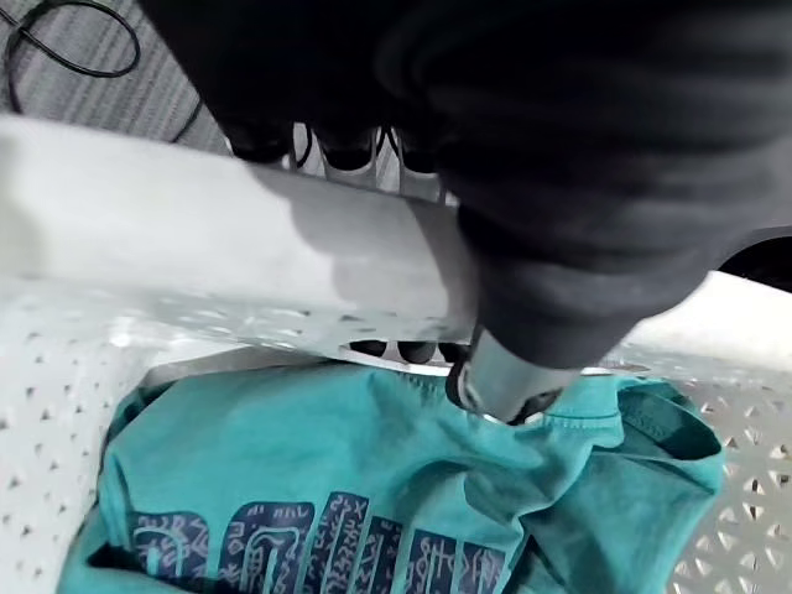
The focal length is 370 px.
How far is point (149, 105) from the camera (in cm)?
58.5
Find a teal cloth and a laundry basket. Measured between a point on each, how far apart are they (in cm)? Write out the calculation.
Teal cloth: pixel (319, 477), depth ≈ 16.7 cm
Laundry basket: pixel (155, 259), depth ≈ 6.1 cm
Gap in the image plane ≈ 8.3 cm
Depth gap = 16.7 − 6.1 = 10.6 cm
Distance = √(gap in the image plane² + depth gap²) = √(8.3² + 10.6²) = 13.5 cm
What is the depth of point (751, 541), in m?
0.185
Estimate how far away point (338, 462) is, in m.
0.169
